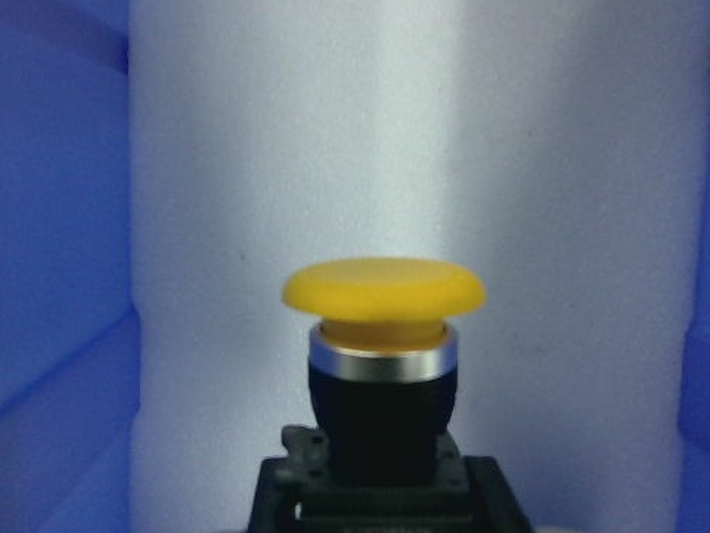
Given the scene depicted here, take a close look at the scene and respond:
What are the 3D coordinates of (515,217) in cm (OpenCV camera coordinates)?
(5.1, -1.5, 21.8)

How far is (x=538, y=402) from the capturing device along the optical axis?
0.742 ft

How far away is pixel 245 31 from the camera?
8.20 inches

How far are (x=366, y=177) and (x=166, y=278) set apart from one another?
7.1 centimetres

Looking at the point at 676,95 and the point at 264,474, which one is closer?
the point at 264,474

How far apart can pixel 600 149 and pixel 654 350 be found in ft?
0.219

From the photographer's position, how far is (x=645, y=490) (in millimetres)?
230

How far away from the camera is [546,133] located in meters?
0.215

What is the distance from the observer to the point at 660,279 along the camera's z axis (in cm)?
22.1

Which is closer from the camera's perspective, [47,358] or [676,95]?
[47,358]

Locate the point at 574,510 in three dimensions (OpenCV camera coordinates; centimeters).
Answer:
(7.3, 8.0, 23.1)

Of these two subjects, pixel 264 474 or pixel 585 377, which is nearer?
pixel 264 474

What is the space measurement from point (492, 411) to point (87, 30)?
0.543ft

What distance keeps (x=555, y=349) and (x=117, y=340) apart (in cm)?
13.6

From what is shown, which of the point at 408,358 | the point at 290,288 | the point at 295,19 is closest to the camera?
the point at 408,358

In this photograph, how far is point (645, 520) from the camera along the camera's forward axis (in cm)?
23.1

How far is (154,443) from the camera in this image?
0.225 metres

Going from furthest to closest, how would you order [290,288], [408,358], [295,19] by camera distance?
[295,19] → [290,288] → [408,358]

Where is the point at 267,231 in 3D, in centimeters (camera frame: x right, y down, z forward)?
(-2.8, -1.1, 21.6)

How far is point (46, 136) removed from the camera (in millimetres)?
151

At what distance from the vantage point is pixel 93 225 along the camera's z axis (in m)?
0.182

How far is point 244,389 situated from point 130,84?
10.3 centimetres
